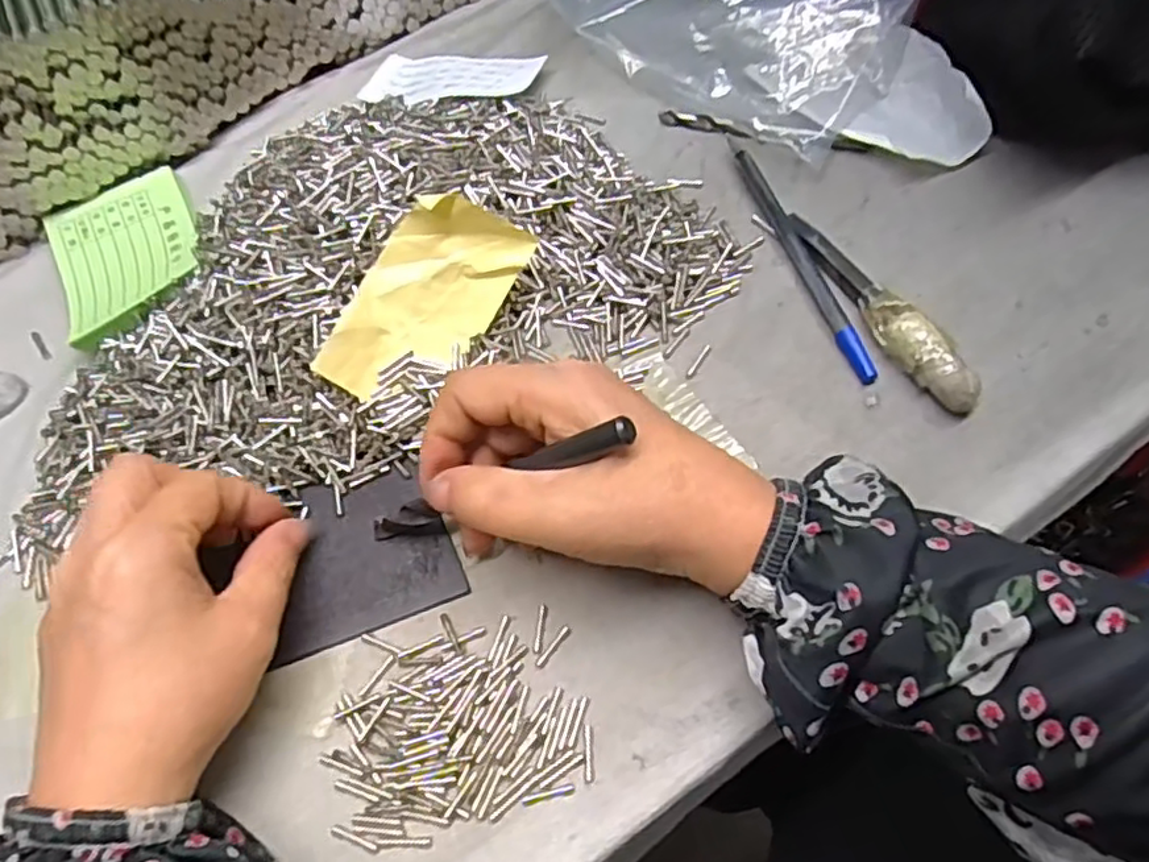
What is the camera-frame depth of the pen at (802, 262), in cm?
33.6
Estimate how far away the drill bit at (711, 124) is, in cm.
38.0
